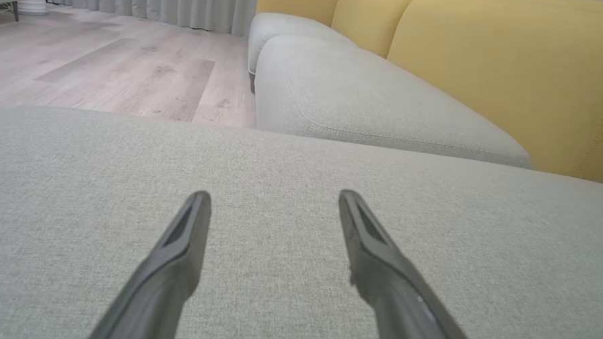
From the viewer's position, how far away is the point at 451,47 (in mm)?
1179

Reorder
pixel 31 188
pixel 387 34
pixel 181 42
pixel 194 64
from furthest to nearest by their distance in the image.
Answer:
1. pixel 181 42
2. pixel 194 64
3. pixel 387 34
4. pixel 31 188

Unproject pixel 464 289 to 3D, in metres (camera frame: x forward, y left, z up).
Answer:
(0.241, -0.116, -0.086)

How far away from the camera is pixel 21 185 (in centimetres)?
23.6

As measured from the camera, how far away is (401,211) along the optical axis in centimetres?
30.9

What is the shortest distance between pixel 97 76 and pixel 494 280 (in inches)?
70.92

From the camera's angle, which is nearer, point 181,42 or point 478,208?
point 478,208

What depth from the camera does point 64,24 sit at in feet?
7.753

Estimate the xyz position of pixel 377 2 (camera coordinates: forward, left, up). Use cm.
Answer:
(185.3, -41.7, 92.3)

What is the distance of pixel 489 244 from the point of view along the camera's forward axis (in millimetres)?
295

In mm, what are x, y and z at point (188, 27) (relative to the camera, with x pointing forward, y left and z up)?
(3283, 1164, 1463)

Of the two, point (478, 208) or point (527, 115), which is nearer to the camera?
point (478, 208)

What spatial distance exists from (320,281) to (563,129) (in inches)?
31.13

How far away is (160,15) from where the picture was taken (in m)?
3.240

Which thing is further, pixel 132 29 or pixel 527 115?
pixel 132 29

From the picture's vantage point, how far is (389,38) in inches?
66.43

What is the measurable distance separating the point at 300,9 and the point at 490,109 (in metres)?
2.088

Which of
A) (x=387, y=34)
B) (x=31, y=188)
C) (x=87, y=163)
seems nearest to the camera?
(x=31, y=188)

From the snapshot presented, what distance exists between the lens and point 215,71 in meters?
2.033

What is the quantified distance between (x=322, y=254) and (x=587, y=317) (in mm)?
200

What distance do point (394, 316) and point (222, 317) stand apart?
136 mm

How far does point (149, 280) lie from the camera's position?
6.8 cm

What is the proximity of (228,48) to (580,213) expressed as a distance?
8.865ft
